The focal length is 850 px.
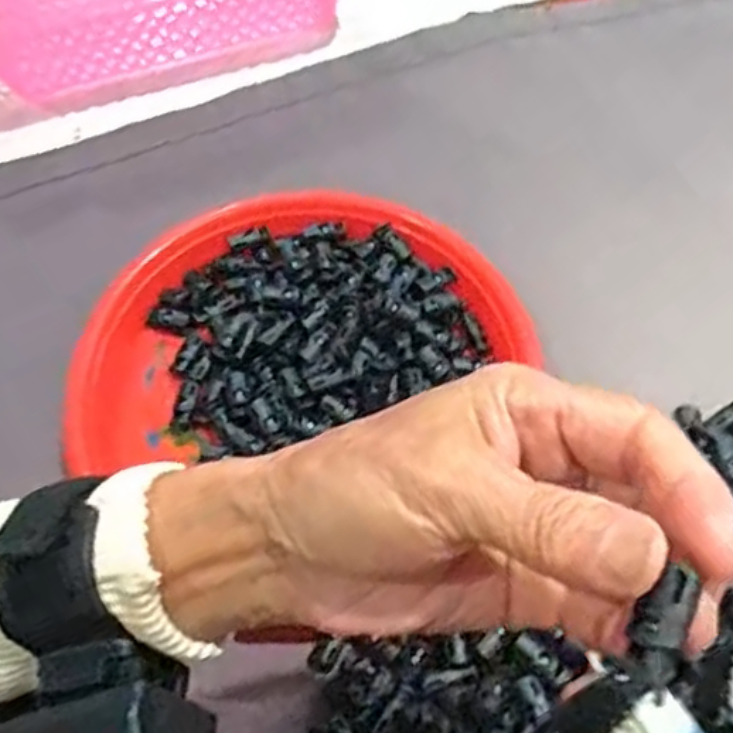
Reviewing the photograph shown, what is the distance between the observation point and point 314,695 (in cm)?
41.2

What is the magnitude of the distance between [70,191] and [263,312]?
0.192 metres

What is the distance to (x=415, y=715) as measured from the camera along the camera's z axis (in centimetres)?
39.7

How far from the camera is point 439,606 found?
24.0 centimetres

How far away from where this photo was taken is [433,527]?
0.207 m

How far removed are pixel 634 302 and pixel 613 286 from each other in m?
0.017

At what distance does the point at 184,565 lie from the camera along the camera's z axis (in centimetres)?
25.3

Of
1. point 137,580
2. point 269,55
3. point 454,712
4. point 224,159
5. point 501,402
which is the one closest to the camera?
point 501,402

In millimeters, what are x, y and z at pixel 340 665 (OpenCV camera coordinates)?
(-13, 141, 423)

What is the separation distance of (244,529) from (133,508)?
40 millimetres

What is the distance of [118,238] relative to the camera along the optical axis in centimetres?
60.3

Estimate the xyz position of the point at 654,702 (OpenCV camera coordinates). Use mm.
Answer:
(55, 63, 171)

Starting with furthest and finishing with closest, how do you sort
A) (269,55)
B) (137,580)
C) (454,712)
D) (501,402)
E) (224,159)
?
(269,55), (224,159), (454,712), (137,580), (501,402)

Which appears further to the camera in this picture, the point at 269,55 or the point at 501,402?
the point at 269,55

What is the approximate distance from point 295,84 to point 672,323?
1.045ft

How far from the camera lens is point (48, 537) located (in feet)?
0.842

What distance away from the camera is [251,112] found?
608 mm

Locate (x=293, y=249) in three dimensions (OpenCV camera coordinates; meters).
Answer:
(-0.046, -0.074, 0.530)

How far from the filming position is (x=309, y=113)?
607 millimetres

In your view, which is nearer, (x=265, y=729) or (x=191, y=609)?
(x=191, y=609)

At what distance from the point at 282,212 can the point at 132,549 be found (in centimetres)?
32.2

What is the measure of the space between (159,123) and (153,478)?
40.4 cm

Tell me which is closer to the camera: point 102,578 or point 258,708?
point 102,578
